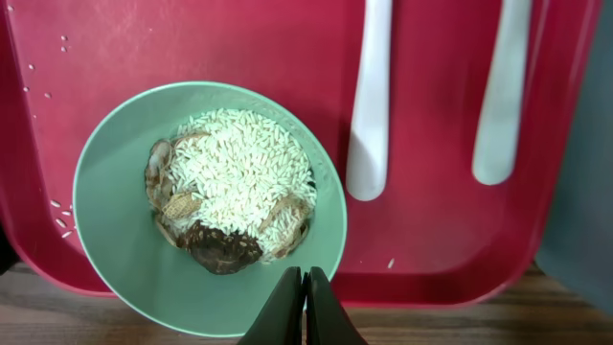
depth reading for the spot at pixel (573, 288) (centimetres):
16.5
the spot at pixel (573, 288) distance from the spot at pixel (592, 245) (centimetres):
3.1
the spot at pixel (202, 118) ↔ the spot at pixel (417, 21) distance (centimetres):
12.0
depth of the spot at pixel (294, 169) (centimetres):
16.4
the spot at pixel (348, 310) ↔ the spot at pixel (294, 169) distance (centimetres):
10.5
the spot at pixel (592, 245) depth (centimetres):
15.1
